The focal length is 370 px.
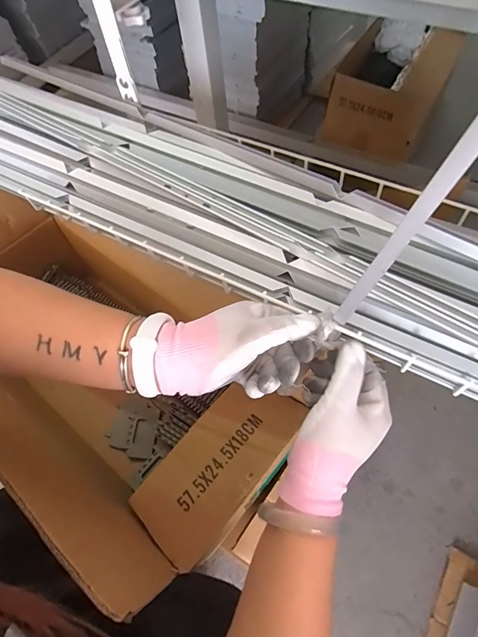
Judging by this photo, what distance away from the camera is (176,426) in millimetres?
617

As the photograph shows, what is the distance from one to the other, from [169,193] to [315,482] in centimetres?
30.6

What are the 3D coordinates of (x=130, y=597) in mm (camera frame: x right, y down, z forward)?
(-97, 250, 335)

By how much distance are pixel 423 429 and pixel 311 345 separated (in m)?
0.628

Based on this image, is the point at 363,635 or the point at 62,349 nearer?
the point at 62,349

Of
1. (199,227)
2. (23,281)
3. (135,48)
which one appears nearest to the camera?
(23,281)

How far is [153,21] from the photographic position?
1.109 metres

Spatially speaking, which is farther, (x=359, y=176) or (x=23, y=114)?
(x=23, y=114)

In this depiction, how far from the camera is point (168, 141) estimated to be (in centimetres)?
44.0

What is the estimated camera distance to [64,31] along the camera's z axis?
1.369m

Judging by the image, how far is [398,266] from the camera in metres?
0.317

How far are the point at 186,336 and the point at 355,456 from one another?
16.9 centimetres

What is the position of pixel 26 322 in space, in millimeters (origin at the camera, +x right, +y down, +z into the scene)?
(-168, 3, 301)

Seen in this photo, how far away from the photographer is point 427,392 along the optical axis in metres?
0.819

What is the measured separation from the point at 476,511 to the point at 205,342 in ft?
2.474

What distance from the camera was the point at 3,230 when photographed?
648 millimetres

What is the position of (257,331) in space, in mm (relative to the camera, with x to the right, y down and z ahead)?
(14, 10, 292)

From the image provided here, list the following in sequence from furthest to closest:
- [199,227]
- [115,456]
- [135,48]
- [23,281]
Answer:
[135,48] > [115,456] > [199,227] > [23,281]

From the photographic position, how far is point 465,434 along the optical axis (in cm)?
78.9

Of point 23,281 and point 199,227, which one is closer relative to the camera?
point 23,281

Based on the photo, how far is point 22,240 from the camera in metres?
0.678

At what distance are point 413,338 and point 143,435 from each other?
49.9 cm

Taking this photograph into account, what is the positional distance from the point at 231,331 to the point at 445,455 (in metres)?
0.716
